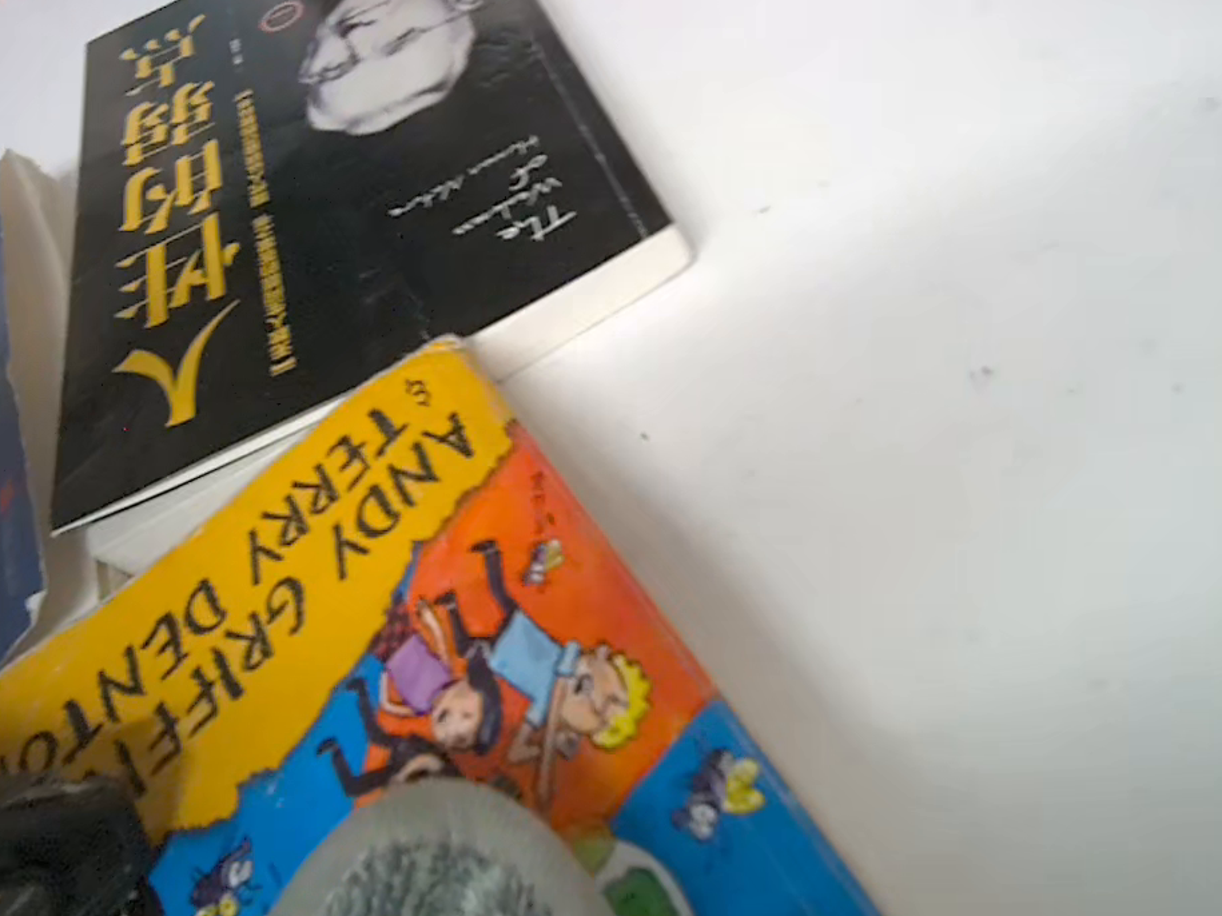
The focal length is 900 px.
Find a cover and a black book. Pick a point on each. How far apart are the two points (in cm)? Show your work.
Cover: at (397, 622), depth ≈ 15.0 cm
Black book: at (362, 178), depth ≈ 22.8 cm
Gap across the image ≈ 8.9 cm
Depth gap = 22.8 − 15.0 = 7.8 cm
Distance = √(gap across the image² + depth gap²) = √(8.9² + 7.8²) = 11.8 cm
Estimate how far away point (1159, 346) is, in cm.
14.6
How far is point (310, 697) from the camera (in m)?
0.148
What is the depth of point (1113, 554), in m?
0.133
